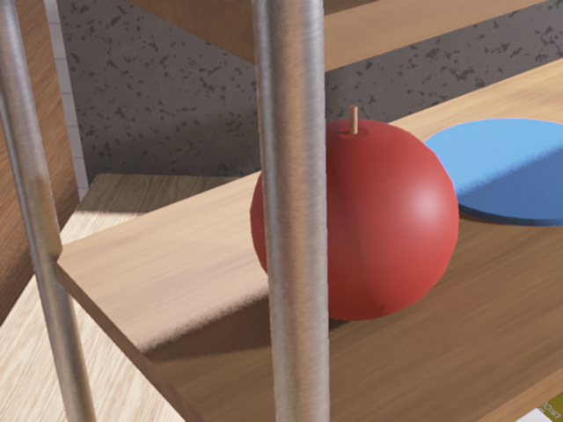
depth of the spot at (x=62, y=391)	426 millimeters.
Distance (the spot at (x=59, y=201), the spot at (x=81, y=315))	1627 millimeters.
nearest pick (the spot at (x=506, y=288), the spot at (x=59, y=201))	The spot at (x=506, y=288).
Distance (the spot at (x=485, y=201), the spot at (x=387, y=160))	115 millimeters.
